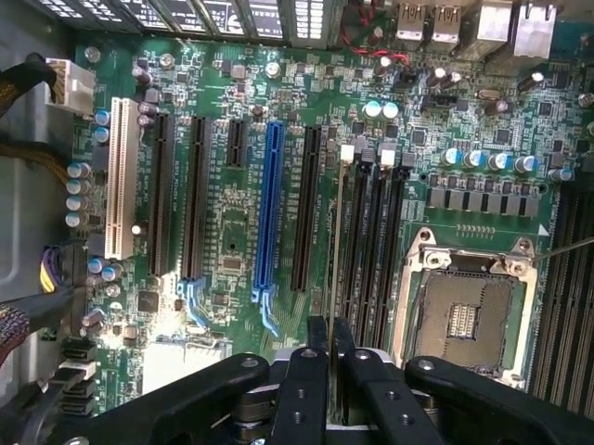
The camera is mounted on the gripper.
**what is distance between the square metal CPU socket at (464, 307) and the white clip at (348, 153)
[centimetres]**
11.1

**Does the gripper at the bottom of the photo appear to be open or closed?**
The gripper appears to be closed.

**Can you tell how far the square metal CPU socket at (464, 307) is from the camera? [centimetres]**
20.7

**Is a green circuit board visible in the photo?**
Yes, a green circuit board is visible in the photo.

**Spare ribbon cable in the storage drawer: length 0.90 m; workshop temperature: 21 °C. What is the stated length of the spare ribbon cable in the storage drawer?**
The stated length of the spare ribbon cable is 0.90 m.

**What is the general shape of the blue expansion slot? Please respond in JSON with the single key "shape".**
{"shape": "long, narrow rectangle"}

